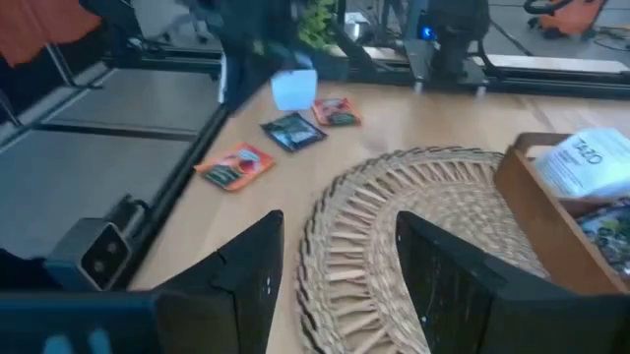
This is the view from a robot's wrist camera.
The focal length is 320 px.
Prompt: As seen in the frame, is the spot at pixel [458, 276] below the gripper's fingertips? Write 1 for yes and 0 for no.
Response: 1

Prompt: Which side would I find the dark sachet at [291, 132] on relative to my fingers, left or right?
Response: left

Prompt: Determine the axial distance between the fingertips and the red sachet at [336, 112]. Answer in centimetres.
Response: 38.4 centimetres

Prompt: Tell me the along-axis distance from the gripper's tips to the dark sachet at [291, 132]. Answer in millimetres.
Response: 330 millimetres

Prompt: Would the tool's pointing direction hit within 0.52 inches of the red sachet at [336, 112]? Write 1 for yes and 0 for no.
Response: 0

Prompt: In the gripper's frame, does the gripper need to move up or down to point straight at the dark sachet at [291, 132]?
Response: down

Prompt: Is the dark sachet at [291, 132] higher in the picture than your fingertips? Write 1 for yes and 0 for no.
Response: 1

